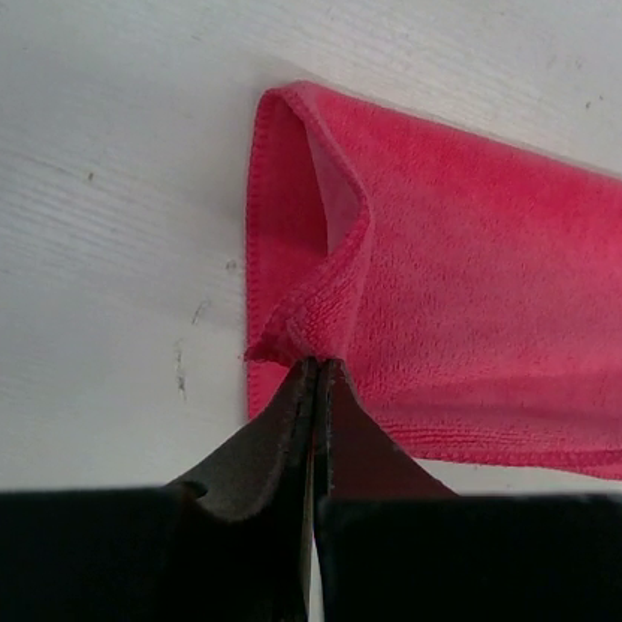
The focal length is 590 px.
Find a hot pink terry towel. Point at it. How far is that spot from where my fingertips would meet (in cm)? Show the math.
Where the fingertips would meet: pixel (322, 364), depth ~ 14.8 cm
Hot pink terry towel: pixel (527, 308), depth ~ 26.1 cm
Forward = object depth - fingertip depth = 26.1 - 14.8 = 11.3 cm
Right of the fingertips ~ 8.5 cm
Down from the fingertips ~ -0.6 cm
Distance = sqrt(forward**2 + right**2 + down**2) = sqrt(11.3**2 + 8.5**2 + (-0.6)**2) = 14.2 cm
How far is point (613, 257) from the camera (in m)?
0.265
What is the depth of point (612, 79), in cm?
24.7
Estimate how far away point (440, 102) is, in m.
0.233
